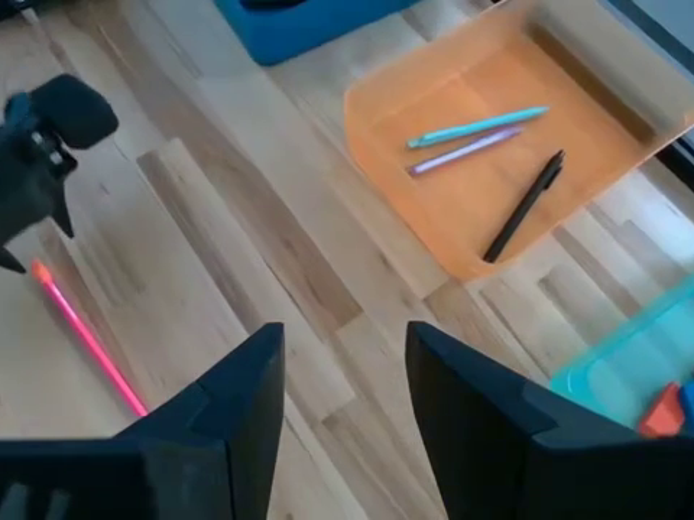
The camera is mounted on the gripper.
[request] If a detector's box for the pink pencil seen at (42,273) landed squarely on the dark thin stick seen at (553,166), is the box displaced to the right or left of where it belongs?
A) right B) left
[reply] A)
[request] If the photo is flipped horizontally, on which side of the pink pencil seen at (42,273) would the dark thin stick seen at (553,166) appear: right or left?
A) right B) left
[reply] B)
